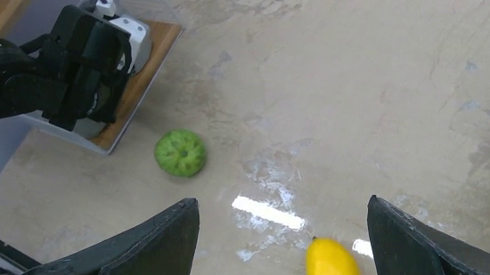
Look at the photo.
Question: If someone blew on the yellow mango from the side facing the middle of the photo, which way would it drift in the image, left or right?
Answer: right

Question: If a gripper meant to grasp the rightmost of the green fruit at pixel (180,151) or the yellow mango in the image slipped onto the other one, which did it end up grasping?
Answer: the green fruit

